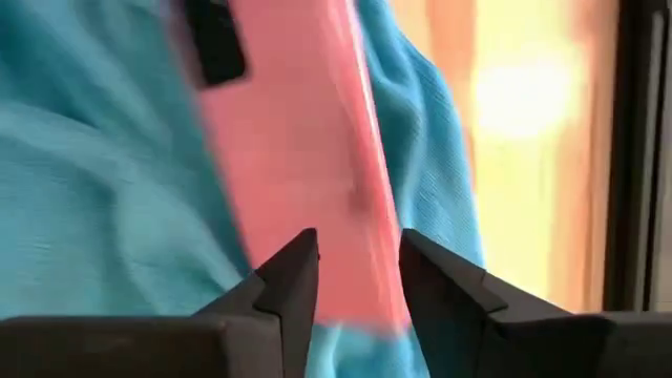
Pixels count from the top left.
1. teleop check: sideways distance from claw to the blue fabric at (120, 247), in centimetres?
10.2 centimetres to the left
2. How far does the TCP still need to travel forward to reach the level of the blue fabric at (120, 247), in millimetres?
30 millimetres
